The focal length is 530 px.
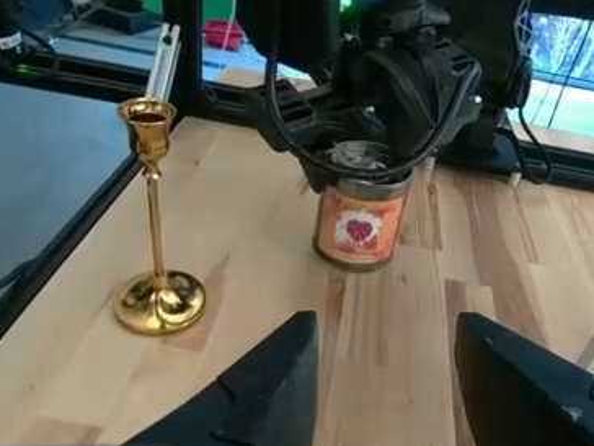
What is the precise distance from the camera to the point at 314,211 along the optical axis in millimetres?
538

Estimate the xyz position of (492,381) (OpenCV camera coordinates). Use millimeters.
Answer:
(32, 26, 82)

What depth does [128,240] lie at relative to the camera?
47.3cm

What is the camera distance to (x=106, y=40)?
3092 millimetres

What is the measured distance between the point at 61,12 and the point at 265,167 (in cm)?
301.6

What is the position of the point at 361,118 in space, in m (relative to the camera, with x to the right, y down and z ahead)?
(0.046, -0.073, 0.372)

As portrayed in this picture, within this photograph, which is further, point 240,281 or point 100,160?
point 100,160

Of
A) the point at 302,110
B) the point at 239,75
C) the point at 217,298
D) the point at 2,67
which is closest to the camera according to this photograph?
the point at 302,110

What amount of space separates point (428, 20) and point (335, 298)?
22.4 centimetres

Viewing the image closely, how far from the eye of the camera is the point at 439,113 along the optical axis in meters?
0.33

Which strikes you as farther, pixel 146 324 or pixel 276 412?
pixel 146 324

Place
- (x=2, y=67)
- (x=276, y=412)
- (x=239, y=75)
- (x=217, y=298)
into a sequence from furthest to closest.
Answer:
(x=239, y=75) → (x=2, y=67) → (x=217, y=298) → (x=276, y=412)

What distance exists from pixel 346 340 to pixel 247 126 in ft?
1.17

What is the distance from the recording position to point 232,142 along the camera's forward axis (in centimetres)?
63.5

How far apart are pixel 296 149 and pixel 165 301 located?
0.15m

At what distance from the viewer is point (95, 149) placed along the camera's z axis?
220.6cm

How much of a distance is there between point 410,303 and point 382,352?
6.3 cm

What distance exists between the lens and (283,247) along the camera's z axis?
19.18 inches

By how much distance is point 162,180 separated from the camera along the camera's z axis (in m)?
0.56

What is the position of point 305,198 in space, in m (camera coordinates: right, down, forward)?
(0.011, -0.025, 0.557)

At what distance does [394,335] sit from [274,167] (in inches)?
10.30

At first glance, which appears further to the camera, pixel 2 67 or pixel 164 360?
pixel 2 67

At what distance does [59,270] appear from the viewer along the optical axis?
0.44 metres
